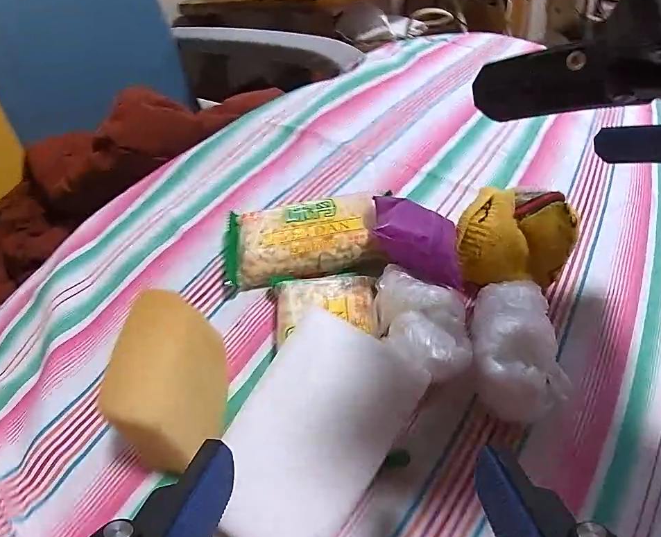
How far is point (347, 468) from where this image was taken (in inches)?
5.87

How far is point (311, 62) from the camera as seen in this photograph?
593 millimetres

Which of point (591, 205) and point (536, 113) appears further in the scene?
point (591, 205)

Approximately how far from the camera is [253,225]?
0.27 meters

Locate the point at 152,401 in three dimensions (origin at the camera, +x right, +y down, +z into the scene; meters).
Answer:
(-0.069, 0.049, 0.148)

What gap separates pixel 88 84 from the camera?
0.67m

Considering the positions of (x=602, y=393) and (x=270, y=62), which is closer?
(x=602, y=393)

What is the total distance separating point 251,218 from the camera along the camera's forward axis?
10.62 inches

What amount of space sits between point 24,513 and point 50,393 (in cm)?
7.4

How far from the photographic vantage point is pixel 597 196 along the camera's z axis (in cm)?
28.9

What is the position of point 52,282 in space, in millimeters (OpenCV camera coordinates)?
(-206, 3, 268)

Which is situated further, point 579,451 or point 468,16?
point 468,16

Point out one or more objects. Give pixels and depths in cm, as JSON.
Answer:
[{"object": "white foam block", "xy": [322, 436], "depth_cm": 15.2}, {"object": "yellow sponge", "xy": [166, 377], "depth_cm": 15.7}, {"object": "purple packet", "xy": [419, 241], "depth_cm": 21.1}]

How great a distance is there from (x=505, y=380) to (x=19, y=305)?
330mm

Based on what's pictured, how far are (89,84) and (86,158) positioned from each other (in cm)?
41.7

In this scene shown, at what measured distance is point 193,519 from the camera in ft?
0.27

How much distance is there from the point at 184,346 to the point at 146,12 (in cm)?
83.9

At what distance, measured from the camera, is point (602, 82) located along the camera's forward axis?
0.08 m
